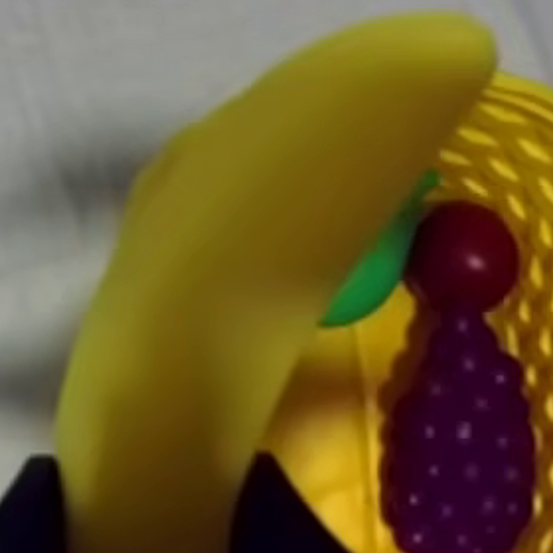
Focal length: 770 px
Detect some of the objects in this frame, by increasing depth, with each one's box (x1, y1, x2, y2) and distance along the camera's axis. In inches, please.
red ball: [407, 201, 519, 312], 11.4 in
green plastic toy: [322, 172, 438, 328], 11.5 in

